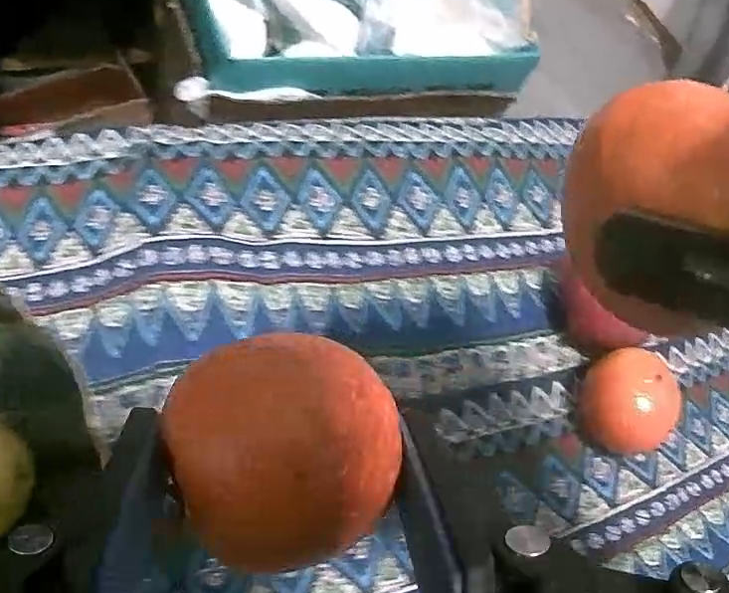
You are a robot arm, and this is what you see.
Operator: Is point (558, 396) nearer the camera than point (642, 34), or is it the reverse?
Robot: point (558, 396)
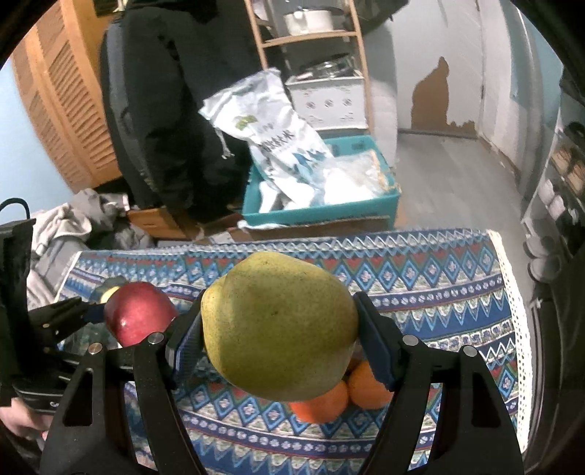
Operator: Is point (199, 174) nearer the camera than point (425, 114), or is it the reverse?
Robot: point (199, 174)
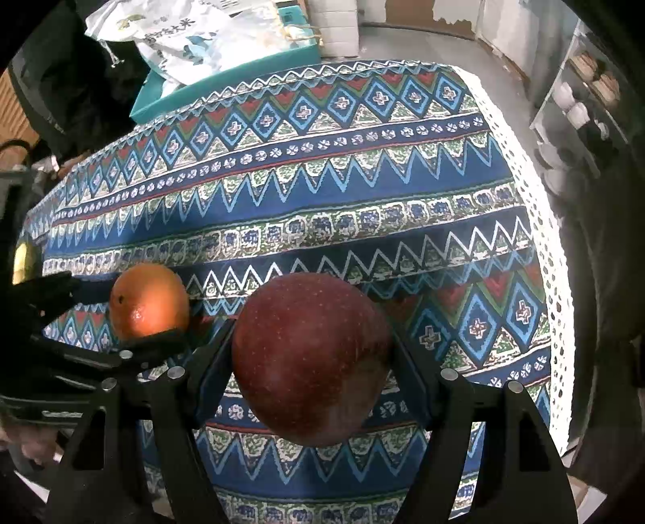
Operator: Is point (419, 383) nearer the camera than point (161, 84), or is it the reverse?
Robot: point (419, 383)
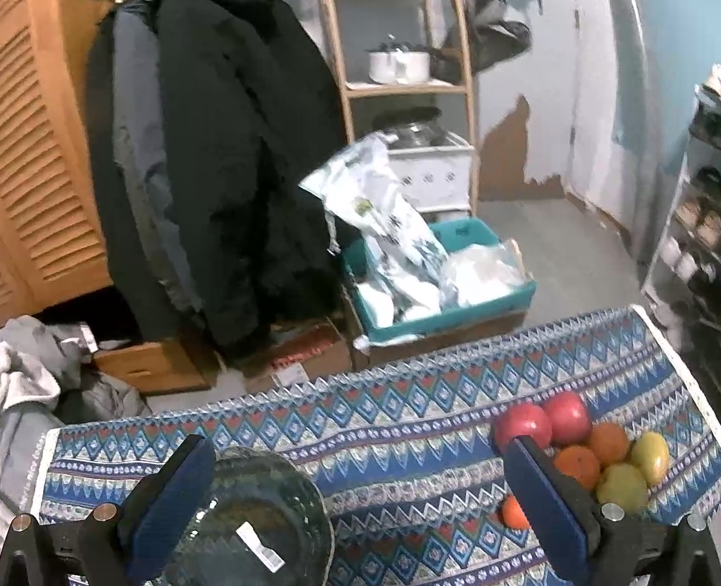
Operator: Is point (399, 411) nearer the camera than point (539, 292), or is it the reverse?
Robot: point (399, 411)
